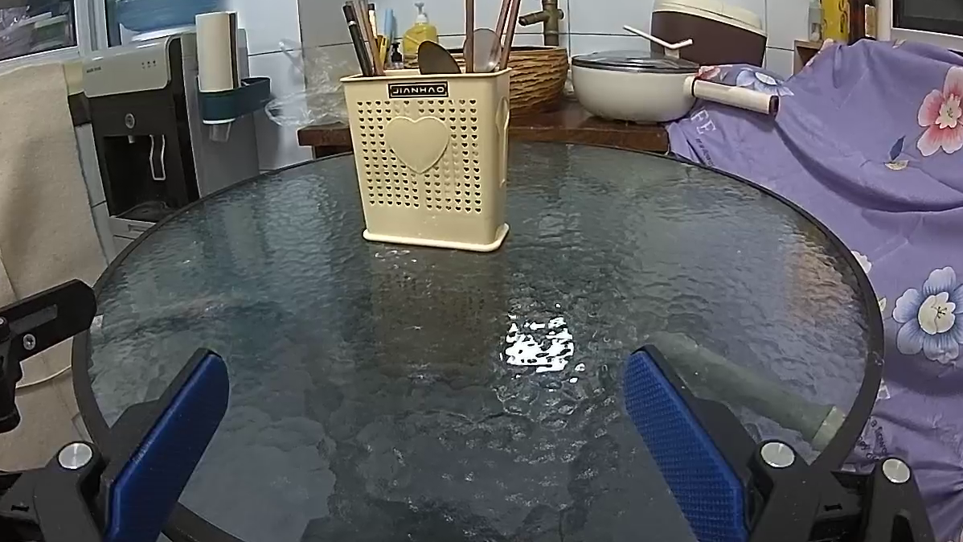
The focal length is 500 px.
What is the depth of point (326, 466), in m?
0.219
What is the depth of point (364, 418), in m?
0.253
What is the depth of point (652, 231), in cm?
45.5
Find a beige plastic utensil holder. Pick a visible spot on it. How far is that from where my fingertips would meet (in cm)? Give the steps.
Where the fingertips would meet: pixel (428, 344), depth: about 12.9 cm
Beige plastic utensil holder: pixel (431, 139), depth: about 41.4 cm
Forward = object depth - fingertip depth = 41.4 - 12.9 = 28.5 cm
Right of the fingertips: about 0.5 cm
Down from the fingertips: about -9.4 cm
Straight-line distance = sqrt(forward^2 + right^2 + down^2) = sqrt(28.5^2 + 0.5^2 + (-9.4)^2) = 30.0 cm
